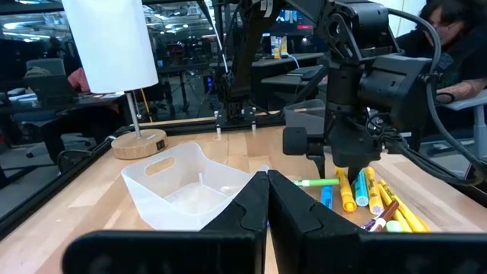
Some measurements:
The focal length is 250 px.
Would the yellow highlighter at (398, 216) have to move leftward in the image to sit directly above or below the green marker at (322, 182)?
Yes.
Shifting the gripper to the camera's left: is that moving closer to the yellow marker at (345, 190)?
No.
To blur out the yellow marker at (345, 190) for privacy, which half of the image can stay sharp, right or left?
Left.
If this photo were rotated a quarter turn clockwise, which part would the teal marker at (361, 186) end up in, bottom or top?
Bottom.
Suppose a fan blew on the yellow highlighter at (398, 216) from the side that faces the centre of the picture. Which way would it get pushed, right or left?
Right.
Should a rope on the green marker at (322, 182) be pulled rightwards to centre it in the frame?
No.
